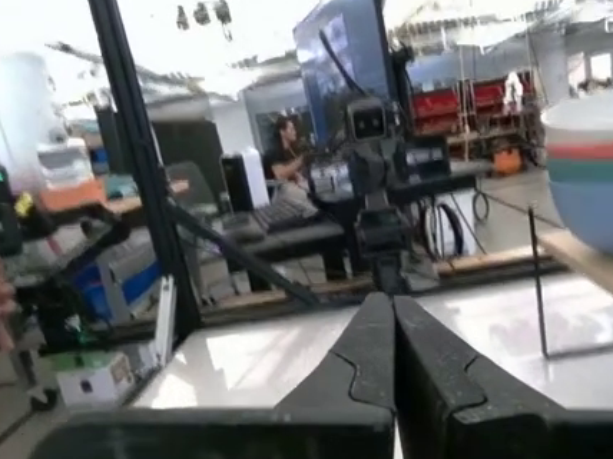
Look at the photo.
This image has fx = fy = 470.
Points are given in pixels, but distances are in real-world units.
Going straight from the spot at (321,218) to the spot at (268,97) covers 3.36 metres.
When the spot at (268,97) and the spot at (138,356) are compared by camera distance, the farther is the spot at (268,97).
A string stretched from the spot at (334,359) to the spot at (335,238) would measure 1.25 metres.
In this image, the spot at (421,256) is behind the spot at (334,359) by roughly 0.84 metres.
